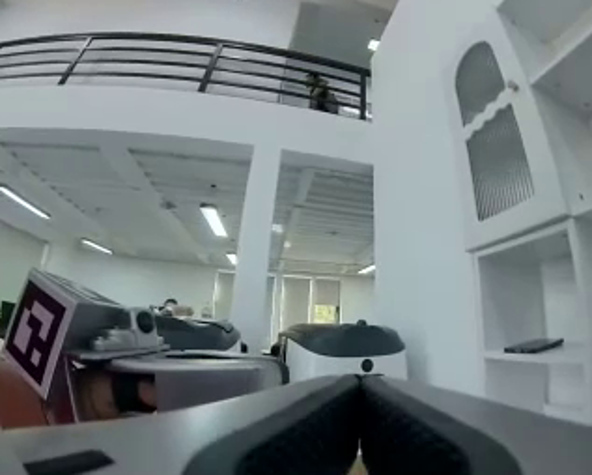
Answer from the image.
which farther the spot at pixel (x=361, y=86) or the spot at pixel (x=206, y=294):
the spot at pixel (x=206, y=294)
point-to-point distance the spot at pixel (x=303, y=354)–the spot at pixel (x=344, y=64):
2.65 m
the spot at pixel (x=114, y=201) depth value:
3.75 m
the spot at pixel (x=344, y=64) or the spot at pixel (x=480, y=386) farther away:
the spot at pixel (x=344, y=64)
